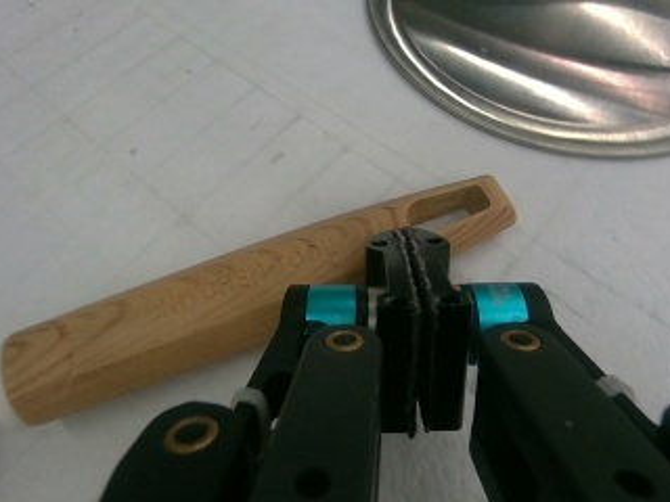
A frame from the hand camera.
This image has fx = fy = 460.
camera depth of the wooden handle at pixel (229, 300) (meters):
0.09
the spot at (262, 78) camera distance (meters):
0.15
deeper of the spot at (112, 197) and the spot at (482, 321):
spot at (112, 197)
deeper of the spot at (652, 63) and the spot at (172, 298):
spot at (652, 63)
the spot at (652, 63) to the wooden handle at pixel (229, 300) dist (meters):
0.14
